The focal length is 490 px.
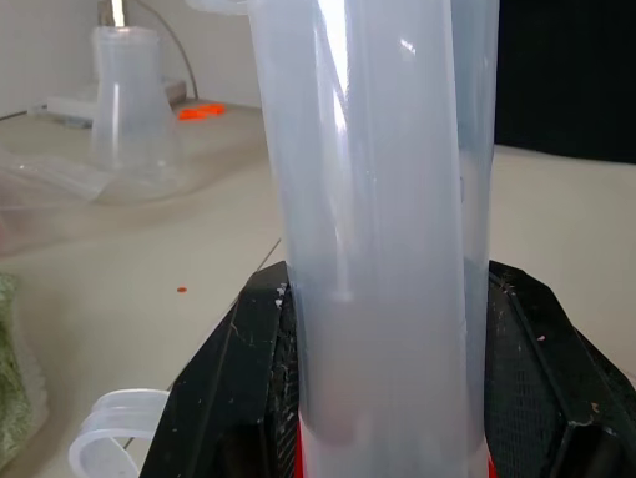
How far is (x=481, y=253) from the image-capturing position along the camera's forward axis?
0.075m

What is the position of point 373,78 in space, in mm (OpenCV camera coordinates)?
(8, -22, 67)

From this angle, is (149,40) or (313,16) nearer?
(313,16)

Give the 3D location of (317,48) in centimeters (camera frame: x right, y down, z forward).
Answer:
(0.0, -2.7, 6.9)

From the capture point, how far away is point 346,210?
0.072 metres

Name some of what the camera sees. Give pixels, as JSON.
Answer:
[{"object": "clear barrel", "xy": [375, 245]}, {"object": "clear flask", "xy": [135, 100]}]

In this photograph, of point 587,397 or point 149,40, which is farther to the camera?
point 149,40

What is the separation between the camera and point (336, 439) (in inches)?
3.25

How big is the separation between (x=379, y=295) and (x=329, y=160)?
0.021 meters

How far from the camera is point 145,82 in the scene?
0.414 meters

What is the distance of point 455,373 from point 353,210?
0.030 metres

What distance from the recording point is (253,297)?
7.9 cm

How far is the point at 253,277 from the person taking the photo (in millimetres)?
84

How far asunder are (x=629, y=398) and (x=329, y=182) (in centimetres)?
4.9

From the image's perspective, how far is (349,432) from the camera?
81 millimetres

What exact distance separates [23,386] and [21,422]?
0.025 m

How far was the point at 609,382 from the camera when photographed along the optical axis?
62 mm
